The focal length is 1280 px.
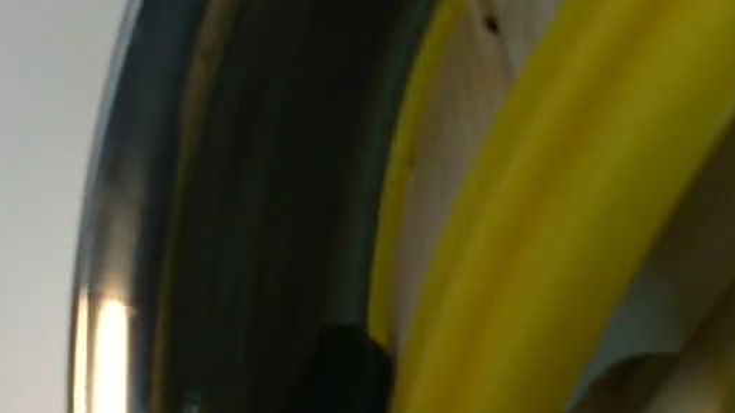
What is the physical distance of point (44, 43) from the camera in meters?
0.17

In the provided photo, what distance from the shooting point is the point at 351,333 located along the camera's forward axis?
0.371 ft

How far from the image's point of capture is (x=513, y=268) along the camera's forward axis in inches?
2.69

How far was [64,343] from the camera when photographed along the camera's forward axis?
0.618 ft

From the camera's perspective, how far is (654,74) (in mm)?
62

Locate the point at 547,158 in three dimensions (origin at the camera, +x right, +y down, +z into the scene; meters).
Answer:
(0.009, -0.002, 0.066)

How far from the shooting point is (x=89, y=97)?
176 mm

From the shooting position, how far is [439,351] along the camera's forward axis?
0.07 metres

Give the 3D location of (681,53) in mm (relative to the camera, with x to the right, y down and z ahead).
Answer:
(15, -7, 61)

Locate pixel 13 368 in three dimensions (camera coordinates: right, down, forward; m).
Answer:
(-0.051, 0.023, 0.189)

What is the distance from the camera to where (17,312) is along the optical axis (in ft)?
0.61

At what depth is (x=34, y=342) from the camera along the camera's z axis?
188mm
